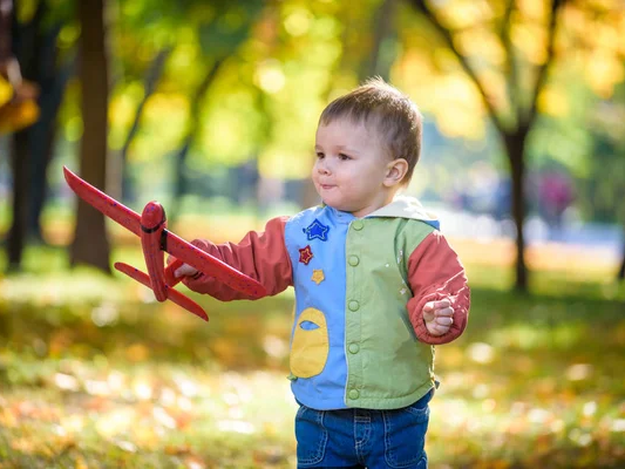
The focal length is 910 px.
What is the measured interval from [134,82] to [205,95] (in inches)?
64.9

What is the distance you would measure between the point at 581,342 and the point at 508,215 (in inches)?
963

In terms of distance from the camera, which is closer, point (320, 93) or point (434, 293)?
point (434, 293)

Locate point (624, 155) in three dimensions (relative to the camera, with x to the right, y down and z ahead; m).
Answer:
(10.68, -2.71, 31.16)

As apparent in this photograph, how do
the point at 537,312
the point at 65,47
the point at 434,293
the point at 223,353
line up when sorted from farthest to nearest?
the point at 65,47 > the point at 537,312 > the point at 223,353 > the point at 434,293

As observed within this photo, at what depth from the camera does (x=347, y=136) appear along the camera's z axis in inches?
116

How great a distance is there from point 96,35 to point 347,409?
8437 mm

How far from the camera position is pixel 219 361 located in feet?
24.9

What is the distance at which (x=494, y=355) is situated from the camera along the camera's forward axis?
28.0ft

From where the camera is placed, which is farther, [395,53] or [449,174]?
[449,174]

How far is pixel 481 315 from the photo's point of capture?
1076 cm

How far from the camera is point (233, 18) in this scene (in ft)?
38.1

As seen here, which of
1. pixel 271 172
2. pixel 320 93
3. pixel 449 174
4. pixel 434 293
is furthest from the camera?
pixel 449 174

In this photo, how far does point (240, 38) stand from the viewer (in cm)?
1192

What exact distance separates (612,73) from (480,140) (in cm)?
4779

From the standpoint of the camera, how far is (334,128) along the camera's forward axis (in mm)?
2966

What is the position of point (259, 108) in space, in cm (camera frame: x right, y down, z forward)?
(-112, -267, 1940)

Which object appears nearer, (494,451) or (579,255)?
(494,451)

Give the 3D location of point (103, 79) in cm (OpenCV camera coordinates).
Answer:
(-242, -180, 1064)

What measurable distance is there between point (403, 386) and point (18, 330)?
480 centimetres

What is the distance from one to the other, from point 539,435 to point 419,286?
8.57 feet

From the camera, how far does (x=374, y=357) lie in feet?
9.55

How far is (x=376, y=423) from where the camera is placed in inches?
116
